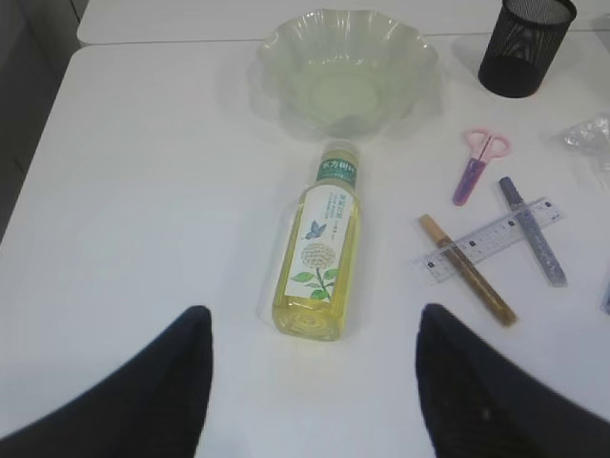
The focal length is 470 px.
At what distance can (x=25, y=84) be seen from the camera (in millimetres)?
1160

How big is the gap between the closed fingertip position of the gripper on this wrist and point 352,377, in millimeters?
296

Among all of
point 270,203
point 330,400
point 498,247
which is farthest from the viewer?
point 270,203

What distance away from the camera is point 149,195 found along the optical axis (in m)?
0.51

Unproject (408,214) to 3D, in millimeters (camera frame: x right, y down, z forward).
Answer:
(108, 0, 494)

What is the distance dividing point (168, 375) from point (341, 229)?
32.7 centimetres

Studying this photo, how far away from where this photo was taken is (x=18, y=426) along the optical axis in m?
0.37

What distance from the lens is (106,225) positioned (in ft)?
1.59

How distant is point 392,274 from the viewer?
451 mm

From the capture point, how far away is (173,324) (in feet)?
0.34

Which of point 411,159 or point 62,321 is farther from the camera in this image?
point 411,159

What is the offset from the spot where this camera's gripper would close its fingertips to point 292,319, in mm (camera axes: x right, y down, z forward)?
(-13, 55, 264)

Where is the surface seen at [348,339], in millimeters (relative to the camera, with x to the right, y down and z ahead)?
(38, 110, 413)

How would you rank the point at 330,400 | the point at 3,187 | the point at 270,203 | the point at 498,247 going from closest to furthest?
1. the point at 330,400
2. the point at 498,247
3. the point at 270,203
4. the point at 3,187

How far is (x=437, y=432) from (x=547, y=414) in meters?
0.04

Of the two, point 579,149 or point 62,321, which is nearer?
point 62,321

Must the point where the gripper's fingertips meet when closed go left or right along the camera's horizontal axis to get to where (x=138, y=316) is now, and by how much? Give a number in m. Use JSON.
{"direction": "left", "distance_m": 0.153}

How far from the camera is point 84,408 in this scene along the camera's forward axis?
7.4 cm

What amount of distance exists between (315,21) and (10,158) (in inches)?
33.45

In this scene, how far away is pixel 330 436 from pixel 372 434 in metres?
0.03

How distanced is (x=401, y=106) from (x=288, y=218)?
189 mm

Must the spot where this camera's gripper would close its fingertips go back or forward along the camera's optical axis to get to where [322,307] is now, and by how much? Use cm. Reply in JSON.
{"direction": "forward", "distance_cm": 24.6}

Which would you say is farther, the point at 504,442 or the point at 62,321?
the point at 62,321

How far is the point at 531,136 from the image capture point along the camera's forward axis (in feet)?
1.84

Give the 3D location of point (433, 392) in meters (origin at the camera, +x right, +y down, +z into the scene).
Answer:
(0.029, 0.040, 0.106)

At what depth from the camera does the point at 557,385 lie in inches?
15.42

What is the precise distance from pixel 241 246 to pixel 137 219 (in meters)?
0.12
